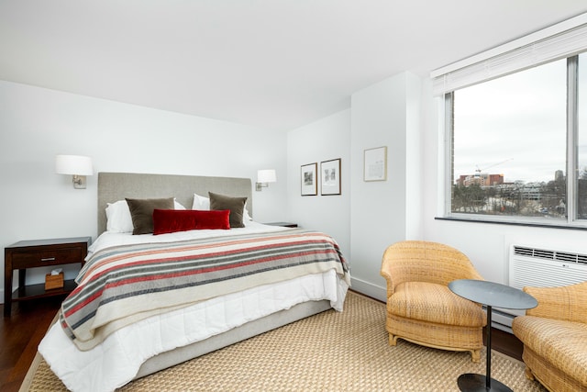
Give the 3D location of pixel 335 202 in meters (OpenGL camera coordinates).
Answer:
(0.66, -0.10, -4.15)

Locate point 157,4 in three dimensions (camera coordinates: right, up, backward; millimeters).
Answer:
(-934, 1315, -1803)

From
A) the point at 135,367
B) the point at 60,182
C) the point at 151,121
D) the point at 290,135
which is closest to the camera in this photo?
the point at 135,367

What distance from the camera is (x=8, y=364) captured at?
1.87 m

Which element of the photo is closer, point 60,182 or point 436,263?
point 436,263

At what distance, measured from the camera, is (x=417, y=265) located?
7.96ft

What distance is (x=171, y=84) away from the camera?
10.0ft

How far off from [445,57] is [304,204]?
2959mm

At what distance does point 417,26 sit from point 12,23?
10.2 ft

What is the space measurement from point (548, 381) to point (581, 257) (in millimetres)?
1015

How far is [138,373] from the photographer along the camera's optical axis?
66.4 inches

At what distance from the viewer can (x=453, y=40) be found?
2268mm

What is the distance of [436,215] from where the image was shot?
2.87m

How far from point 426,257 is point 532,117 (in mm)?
1547

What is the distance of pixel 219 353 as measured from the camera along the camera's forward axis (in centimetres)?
201

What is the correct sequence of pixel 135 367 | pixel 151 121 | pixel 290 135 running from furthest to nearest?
pixel 290 135 > pixel 151 121 > pixel 135 367

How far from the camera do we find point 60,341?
1519 millimetres

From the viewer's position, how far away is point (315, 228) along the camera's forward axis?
15.0 feet

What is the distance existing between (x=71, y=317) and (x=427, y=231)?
10.3 ft

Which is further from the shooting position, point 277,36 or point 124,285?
point 277,36

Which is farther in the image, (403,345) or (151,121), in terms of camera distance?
(151,121)

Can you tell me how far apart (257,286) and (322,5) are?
84.5 inches

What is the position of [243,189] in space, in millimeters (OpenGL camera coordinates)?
(-865, 111, -4547)
